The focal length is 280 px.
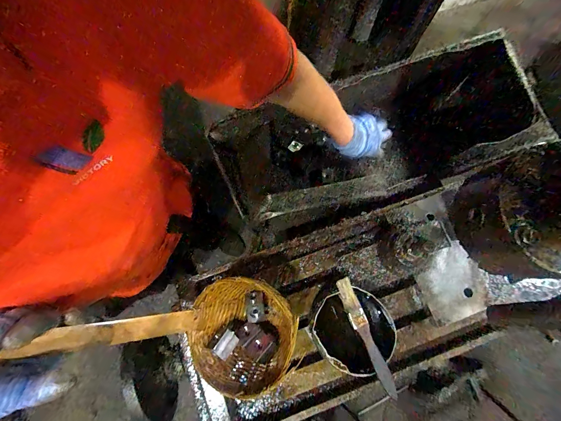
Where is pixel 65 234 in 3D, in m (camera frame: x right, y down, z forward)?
(-0.190, 0.021, 0.251)

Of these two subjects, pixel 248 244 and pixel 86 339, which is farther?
pixel 248 244

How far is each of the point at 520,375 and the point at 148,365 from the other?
1.052 m

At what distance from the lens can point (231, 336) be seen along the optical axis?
0.368m

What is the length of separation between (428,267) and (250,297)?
263 mm

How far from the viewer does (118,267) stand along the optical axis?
337mm

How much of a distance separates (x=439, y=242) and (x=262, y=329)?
28.4 cm

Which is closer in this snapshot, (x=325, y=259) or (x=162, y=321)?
(x=162, y=321)

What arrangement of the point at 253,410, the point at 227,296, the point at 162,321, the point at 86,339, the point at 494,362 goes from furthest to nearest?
1. the point at 494,362
2. the point at 253,410
3. the point at 227,296
4. the point at 162,321
5. the point at 86,339

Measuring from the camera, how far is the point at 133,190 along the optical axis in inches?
11.79

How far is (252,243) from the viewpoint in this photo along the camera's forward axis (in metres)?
0.452

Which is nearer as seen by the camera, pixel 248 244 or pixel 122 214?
pixel 122 214

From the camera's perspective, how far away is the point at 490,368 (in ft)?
2.944

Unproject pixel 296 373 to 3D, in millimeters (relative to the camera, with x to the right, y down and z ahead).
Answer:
(22, 230, 399)

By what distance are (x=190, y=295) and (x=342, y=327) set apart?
22.6 centimetres

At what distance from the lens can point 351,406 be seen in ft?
3.362

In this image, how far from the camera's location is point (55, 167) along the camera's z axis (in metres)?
0.181

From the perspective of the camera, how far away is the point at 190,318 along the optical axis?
1.153 ft

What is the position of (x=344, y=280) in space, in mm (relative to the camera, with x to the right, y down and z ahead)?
(85, 93, 373)

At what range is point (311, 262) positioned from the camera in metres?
0.431

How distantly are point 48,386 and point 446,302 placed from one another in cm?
46.4

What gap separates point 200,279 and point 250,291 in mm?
87

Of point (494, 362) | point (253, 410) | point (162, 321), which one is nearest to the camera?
point (162, 321)
